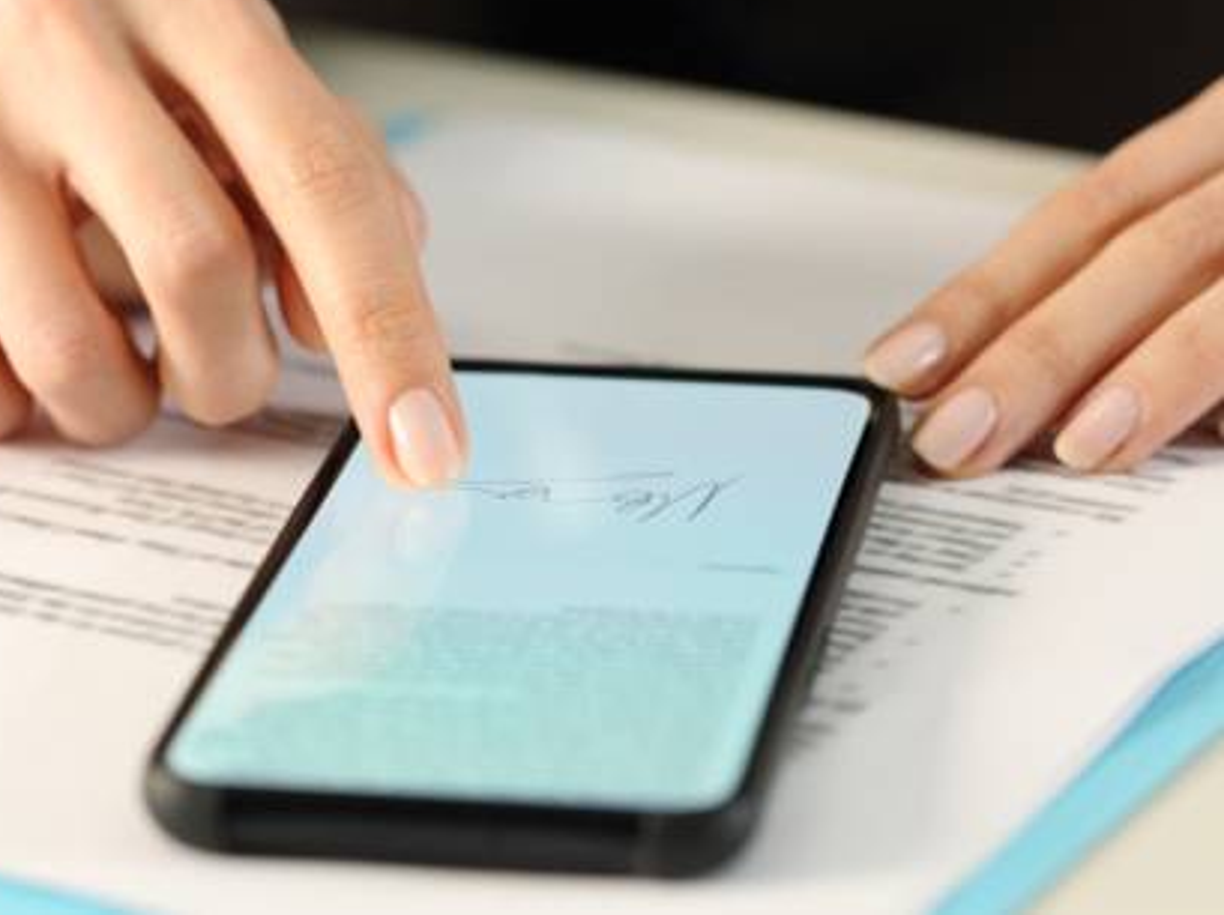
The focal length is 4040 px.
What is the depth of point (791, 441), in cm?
62.4
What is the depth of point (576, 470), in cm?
61.6
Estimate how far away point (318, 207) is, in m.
0.648
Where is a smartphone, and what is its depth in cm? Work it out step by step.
Pixel: (540, 632)
Edge pixels: (157, 817), (893, 447)
Size in pixels = √((893 − 157)² + (817 − 447)²) = 824 px
Physical size ≈ 11.5 cm
Depth = focal length × physical size ÷ size in pixels = 4040 × 11.5 ÷ 824 = 56.4 cm
